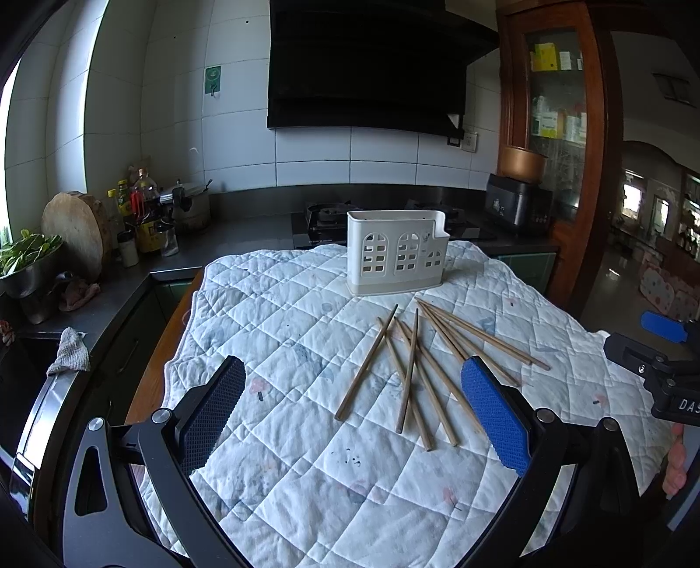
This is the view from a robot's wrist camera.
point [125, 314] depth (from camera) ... 46.9 centimeters.
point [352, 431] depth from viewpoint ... 25.1 centimeters.
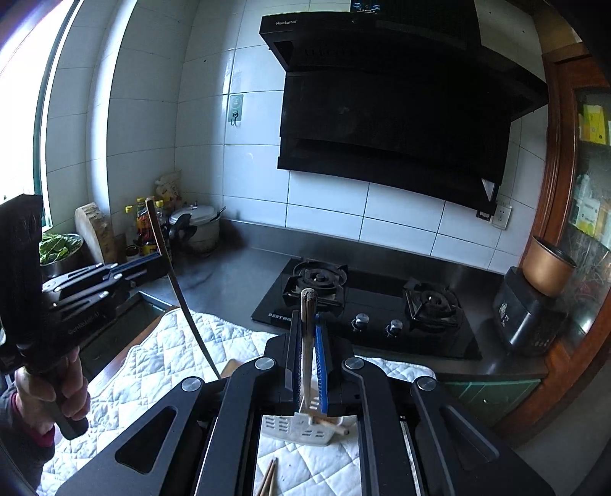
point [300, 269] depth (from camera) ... 85.2 centimeters.
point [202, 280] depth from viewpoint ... 80.8 centimeters.
